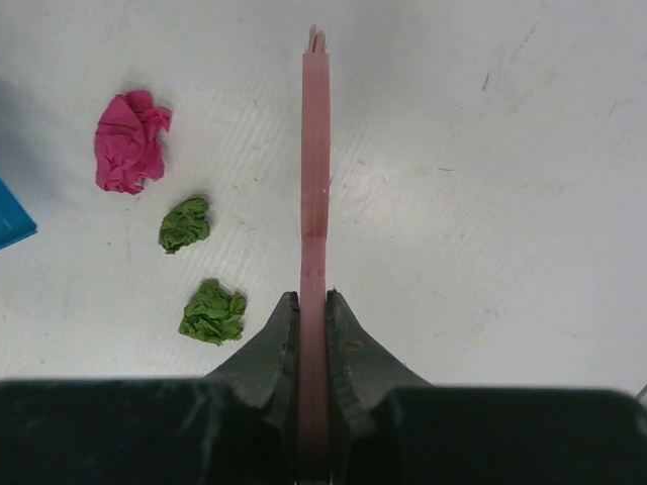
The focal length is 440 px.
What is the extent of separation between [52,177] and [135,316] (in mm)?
128

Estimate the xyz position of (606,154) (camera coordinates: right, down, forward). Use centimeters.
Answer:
(21.8, -6.8, 33.7)

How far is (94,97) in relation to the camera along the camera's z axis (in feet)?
1.012

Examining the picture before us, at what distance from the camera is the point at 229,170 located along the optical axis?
0.329 m

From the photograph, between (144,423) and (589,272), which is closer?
(144,423)

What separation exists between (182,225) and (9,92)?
15.2 centimetres

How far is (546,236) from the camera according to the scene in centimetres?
35.7

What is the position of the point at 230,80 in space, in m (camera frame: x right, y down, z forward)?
(-0.066, -0.115, 0.309)

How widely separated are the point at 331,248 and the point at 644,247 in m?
0.262

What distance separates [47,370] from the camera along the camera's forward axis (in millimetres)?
380

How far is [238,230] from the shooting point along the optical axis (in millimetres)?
345

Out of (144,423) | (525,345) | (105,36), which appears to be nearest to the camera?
(144,423)

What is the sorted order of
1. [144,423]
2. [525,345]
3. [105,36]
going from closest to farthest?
[144,423] → [105,36] → [525,345]

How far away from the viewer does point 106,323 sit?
0.367 m

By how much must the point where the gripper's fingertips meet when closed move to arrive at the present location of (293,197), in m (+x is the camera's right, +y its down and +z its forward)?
(-0.020, -0.054, 0.189)

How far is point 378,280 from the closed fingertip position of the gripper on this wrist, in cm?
22.1

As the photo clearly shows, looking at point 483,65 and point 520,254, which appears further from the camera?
point 520,254

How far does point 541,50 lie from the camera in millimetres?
310

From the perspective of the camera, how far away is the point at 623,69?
31.6cm

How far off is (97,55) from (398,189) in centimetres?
23.6

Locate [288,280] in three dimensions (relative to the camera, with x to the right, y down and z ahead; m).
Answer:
(-0.029, 0.031, 0.360)

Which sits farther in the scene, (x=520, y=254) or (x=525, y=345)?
(x=525, y=345)

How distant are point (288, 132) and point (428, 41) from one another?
0.116 metres

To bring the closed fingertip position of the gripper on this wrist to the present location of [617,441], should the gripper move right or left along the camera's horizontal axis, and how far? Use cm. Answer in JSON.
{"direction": "right", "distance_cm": 2.4}

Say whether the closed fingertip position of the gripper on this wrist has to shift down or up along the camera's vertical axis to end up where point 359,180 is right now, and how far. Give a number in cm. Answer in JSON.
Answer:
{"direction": "up", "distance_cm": 6.7}

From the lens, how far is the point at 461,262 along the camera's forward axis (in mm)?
362

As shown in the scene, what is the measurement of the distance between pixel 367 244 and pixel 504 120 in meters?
0.138
